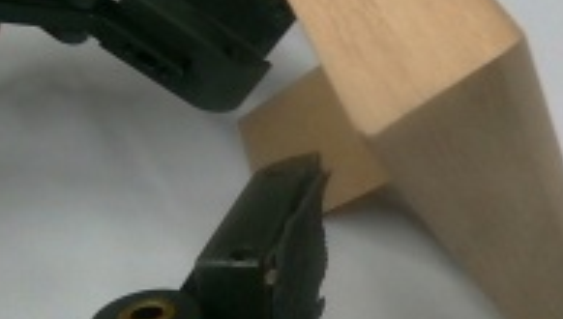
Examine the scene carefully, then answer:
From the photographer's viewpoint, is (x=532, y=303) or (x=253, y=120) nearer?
(x=532, y=303)

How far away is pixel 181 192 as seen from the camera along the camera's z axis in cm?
23.4

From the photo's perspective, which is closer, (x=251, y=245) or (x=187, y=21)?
(x=251, y=245)

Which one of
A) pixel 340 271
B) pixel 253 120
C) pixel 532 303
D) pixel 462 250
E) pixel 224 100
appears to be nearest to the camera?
pixel 462 250

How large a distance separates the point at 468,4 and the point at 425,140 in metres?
0.022

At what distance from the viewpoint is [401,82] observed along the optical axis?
0.091 meters

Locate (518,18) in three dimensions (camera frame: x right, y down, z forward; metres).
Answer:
(0.107, -0.064, 0.272)

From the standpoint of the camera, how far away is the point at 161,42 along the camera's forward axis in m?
0.169

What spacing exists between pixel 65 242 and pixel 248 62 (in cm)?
10.0

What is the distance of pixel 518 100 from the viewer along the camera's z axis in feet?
0.308

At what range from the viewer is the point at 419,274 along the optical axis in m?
0.197

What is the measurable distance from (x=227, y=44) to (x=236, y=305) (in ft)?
0.353

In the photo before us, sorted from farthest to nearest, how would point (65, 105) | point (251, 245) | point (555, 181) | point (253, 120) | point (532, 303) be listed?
1. point (65, 105)
2. point (253, 120)
3. point (532, 303)
4. point (555, 181)
5. point (251, 245)

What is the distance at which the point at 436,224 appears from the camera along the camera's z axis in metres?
0.111

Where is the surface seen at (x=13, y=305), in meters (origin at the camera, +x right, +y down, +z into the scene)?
(-0.082, 0.046, 0.214)

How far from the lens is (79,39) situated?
179 millimetres

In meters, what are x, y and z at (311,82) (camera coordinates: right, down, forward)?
(0.011, -0.026, 0.218)

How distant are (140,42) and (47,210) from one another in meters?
0.096

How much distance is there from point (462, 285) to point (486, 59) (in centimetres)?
12.2

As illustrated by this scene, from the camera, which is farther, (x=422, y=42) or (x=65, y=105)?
(x=65, y=105)

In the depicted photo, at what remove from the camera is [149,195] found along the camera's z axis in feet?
0.771

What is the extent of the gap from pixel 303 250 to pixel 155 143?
17.4 centimetres

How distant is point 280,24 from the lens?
0.188m
